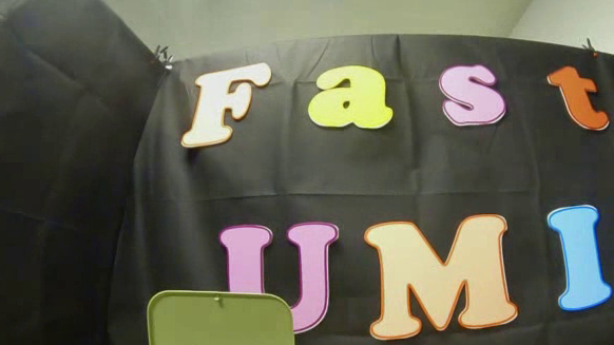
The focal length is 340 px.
What's the depth of the surface at <458, 70> in this frame? Answer in meters. Roughly is fine. -> 0.93 m
So how far away from us is the surface at <482, 101> in this picture? Answer in meters. Roughly is fine. -> 0.86 m
Does the gap between the lens and the surface at <363, 57> exceed 0.5 m? -> yes
What depth does the camera see the surface at <320, 228> at? Answer in meters. Roughly is fine. -> 0.78 m
